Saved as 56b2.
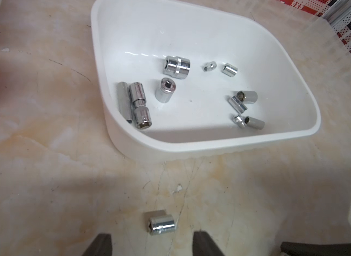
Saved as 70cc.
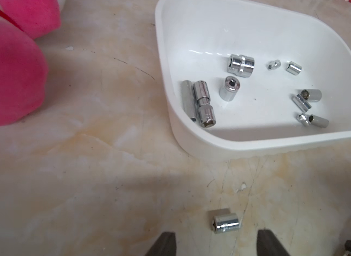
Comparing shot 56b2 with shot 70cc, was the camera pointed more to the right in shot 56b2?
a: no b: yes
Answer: b
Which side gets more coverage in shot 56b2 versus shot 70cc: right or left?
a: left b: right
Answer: b
